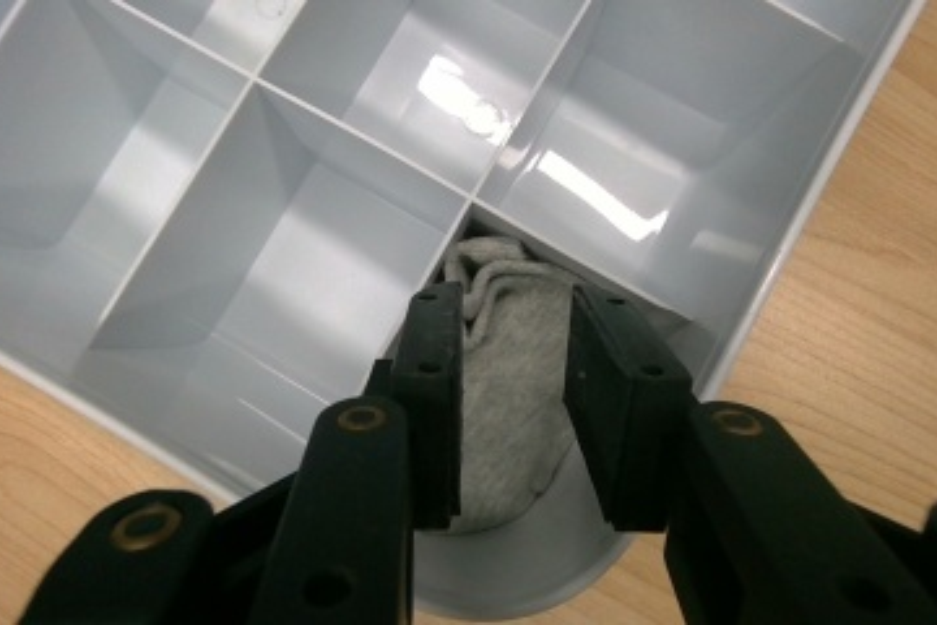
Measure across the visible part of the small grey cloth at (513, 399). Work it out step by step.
Physical span ≈ 7.0 cm
Edges: (510, 240), (516, 516)
Span in pixels = √((516 - 510)² + (516 - 240)²) = 276 px
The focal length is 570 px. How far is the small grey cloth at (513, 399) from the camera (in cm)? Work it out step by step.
Distance = focal length · physical span / span in pixels = 570 · 7.0 / 276 = 14.5 cm
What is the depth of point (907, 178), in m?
0.189
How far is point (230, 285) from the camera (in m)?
0.179
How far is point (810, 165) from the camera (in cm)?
11.5
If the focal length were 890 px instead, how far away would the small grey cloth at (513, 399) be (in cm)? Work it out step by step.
Distance = focal length · physical span / span in pixels = 890 · 7.0 / 276 = 22.6 cm
